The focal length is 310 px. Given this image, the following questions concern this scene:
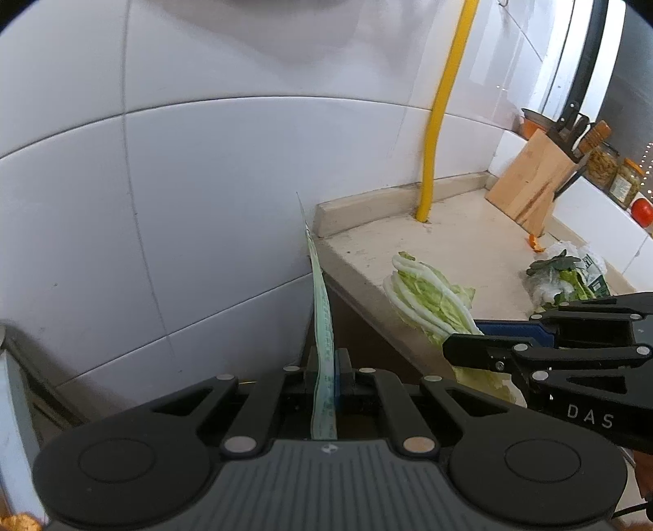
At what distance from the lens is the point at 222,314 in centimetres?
35.7

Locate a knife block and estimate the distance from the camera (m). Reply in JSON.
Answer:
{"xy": [535, 182], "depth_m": 0.497}

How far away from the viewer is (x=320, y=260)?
38.3 centimetres

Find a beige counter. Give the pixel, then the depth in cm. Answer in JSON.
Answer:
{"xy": [461, 249], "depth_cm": 42.0}

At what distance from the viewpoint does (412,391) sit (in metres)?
0.10

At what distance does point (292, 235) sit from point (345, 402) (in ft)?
0.92

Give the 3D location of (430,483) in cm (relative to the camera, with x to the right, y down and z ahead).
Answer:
(1.9, 3.7, 4.6)

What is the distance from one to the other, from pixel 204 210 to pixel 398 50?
0.27 metres

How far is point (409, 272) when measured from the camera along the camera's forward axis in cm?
19.4

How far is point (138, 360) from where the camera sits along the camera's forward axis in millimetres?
297

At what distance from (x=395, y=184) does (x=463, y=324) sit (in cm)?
31.3

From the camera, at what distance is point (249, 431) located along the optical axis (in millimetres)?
63

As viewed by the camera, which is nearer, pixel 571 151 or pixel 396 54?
pixel 396 54

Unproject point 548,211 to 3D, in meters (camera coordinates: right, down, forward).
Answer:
(0.458, -0.150, 0.501)

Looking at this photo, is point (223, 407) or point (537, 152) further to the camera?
point (537, 152)

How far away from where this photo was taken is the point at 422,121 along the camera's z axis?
0.37m

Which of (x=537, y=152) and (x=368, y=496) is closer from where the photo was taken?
(x=368, y=496)

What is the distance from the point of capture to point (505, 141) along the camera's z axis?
601 mm

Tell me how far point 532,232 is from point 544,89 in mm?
448

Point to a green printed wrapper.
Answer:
(323, 311)
